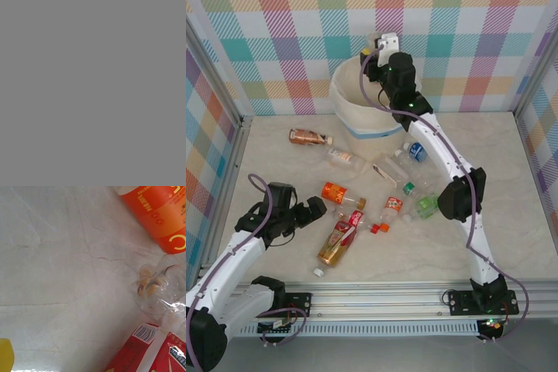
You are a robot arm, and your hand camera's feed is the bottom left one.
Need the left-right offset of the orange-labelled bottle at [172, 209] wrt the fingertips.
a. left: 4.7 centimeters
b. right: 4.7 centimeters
b
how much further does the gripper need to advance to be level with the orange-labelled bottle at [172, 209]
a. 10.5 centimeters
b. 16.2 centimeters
a
